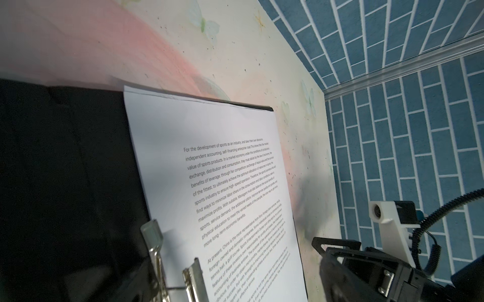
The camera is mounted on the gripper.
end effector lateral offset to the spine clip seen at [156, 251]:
Left 0.047m
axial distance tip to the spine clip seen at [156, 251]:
0.009m
